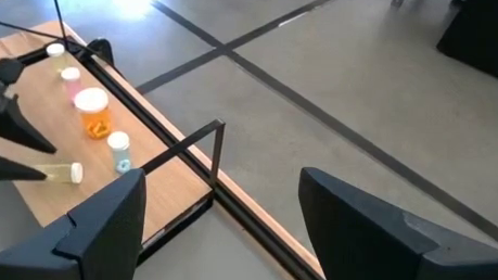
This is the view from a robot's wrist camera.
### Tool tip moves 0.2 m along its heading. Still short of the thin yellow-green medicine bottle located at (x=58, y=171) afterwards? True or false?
True

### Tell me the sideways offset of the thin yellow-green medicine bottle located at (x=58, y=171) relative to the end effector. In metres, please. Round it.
Something like 0.20 m to the left.

